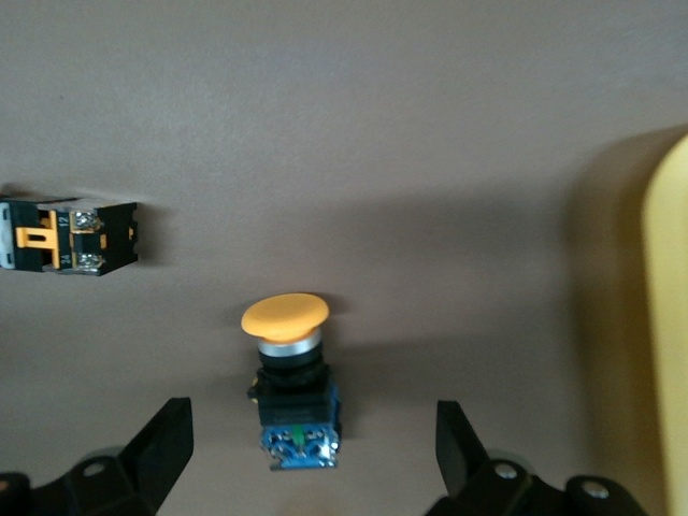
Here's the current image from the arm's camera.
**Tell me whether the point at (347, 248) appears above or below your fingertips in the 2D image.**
above

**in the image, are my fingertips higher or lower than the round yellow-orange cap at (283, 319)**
lower

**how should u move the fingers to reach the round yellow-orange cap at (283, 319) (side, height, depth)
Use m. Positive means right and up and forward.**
[-0.02, 0.03, 0.02]

